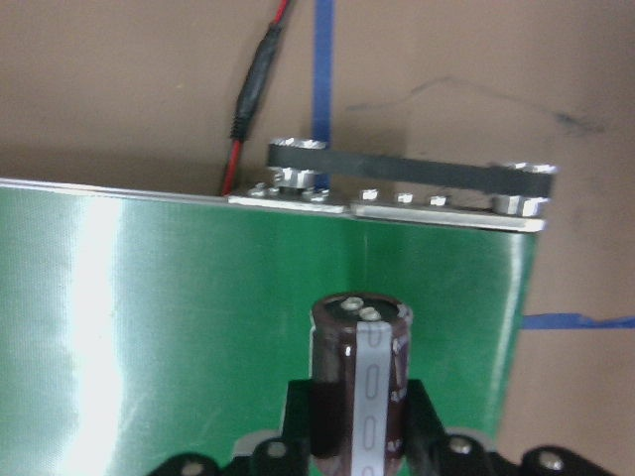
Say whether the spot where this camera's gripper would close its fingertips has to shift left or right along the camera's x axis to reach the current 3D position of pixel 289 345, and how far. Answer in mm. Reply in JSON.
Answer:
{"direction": "left", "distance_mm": 24}

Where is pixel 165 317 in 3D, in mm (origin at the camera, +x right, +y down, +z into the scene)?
(-61, 32, 178)

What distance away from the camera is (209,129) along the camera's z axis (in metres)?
0.23

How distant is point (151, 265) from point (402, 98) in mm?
141

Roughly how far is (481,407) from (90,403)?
158mm

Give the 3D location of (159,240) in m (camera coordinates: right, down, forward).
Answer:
(-0.061, 0.002, 0.172)

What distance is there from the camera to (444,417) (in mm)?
188

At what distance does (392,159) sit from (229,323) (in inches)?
3.53

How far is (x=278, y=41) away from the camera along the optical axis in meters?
0.22

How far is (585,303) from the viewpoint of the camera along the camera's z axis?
25.2 centimetres

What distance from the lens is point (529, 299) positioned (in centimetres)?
25.0

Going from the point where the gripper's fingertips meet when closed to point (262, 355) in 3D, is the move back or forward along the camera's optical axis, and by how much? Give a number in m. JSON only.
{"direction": "forward", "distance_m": 0.022}

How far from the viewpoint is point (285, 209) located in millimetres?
170

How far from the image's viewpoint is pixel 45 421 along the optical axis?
0.18m

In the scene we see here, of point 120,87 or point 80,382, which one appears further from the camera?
point 120,87

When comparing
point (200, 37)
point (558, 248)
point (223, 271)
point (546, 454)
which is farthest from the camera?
point (558, 248)

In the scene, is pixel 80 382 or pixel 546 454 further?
pixel 80 382

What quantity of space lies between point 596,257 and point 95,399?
0.829 ft

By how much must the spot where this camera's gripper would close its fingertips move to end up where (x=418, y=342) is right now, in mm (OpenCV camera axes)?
(27, -18, 21)

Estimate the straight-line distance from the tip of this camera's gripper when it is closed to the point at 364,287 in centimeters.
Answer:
4.3

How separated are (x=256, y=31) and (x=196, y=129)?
0.183ft

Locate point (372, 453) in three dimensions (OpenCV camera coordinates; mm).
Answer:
(14, 63, 131)

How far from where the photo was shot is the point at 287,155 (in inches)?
6.95

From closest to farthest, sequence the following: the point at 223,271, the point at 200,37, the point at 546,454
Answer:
the point at 546,454
the point at 223,271
the point at 200,37

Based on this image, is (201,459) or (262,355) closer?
(201,459)

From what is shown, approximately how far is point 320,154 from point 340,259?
41 millimetres

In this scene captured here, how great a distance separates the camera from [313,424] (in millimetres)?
138
